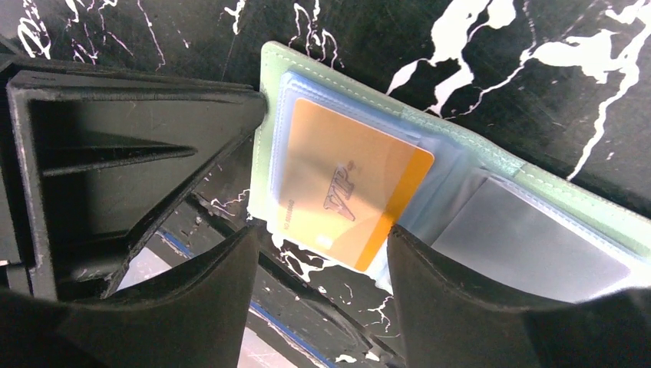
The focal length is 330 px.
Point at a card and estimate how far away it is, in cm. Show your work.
Location: (355, 170)
Edges: (284, 164), (401, 214)
Apparent size = sqrt((401 - 284)**2 + (214 - 164)**2) = 127 px
Physical size ~ 5.6 cm
Distance from the camera = focal length * physical size / apparent size = 330 * 5.6 / 127 = 14.6 cm
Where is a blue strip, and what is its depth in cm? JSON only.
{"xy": [259, 310], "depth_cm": 29.9}
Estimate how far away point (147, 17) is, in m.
0.151
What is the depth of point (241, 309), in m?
0.118
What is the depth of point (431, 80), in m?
0.109
